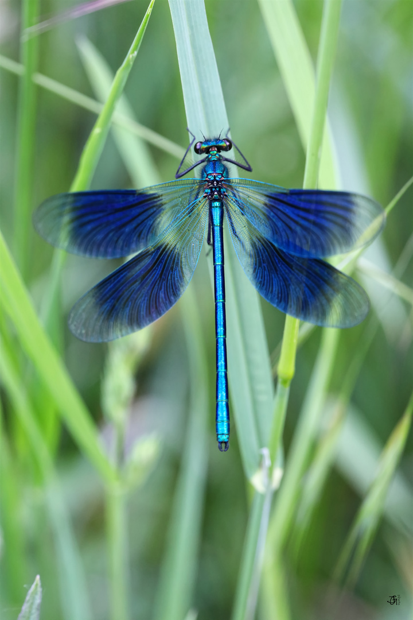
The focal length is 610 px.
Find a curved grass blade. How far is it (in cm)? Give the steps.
Position in the image: (121, 136)
Edges: (82, 38), (148, 184)
Apparent size = √((148 − 82)² + (184 − 38)²) = 160 px
Real size ≈ 3.2 cm
Depth = focal length × real size / apparent size = 610 × 3.2 / 160 = 12.2 cm
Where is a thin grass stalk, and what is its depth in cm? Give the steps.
Position in the image: (289, 321)
Edges: (277, 603), (328, 0)
Apparent size = √((328 − 277)² + (603 − 0)²) = 605 px
Real size ≈ 8.2 cm
Depth = focal length × real size / apparent size = 610 × 8.2 / 605 = 8.3 cm
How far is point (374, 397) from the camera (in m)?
0.15
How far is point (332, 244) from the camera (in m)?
0.09
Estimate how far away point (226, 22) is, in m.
0.15
